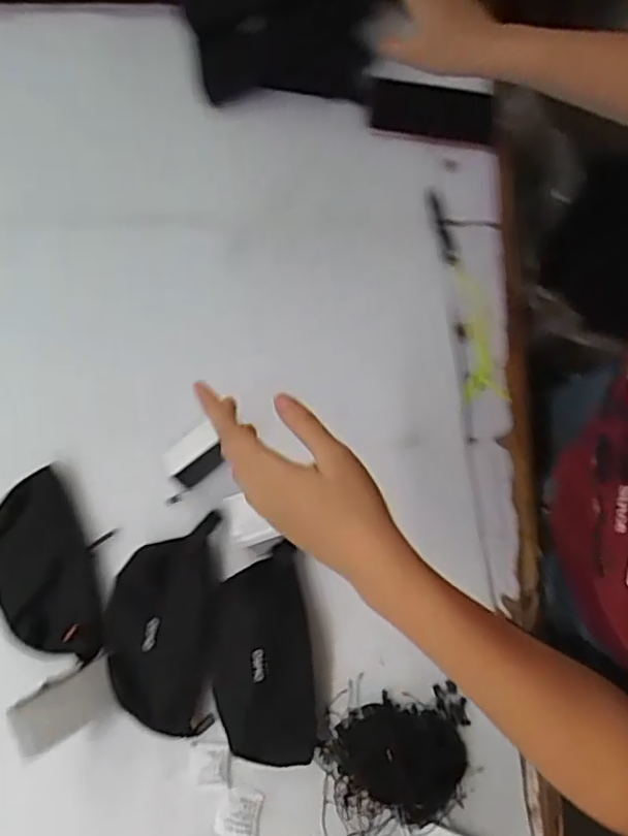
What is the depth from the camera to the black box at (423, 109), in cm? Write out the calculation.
Opposite edges: (367, 103), (493, 122)
True size across the view ~ 16.5 cm
Size in pixels = sqrt((493 - 367)**2 + (122 - 103)**2) = 127 px
Focal length ~ 610 px
Distance from the camera = focal length * true size / size in pixels = 610 * 16.5 / 127 = 79.3 cm
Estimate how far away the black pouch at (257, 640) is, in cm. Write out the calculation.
Opposite edges: (282, 540), (298, 766)
True size across the view ~ 22.2 cm
Size in pixels = sqrt((298 - 282)**2 + (766 - 540)**2) = 227 px
Distance from the camera = focal length * true size / size in pixels = 610 * 22.2 / 227 = 59.7 cm
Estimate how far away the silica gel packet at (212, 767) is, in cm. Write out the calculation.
Opposite edges: (210, 742), (210, 787)
True size across the view ~ 4.3 cm
Size in pixels = 787 - 742 = 45 px
Distance from the camera = focal length * true size / size in pixels = 610 * 4.3 / 45 = 58.3 cm
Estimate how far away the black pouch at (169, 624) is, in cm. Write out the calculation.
Opposite edges: (206, 515), (187, 737)
True size across the view ~ 22.0 cm
Size in pixels = sqrt((206 - 187)**2 + (737 - 515)**2) = 223 px
Distance from the camera = focal length * true size / size in pixels = 610 * 22.0 / 223 = 60.2 cm
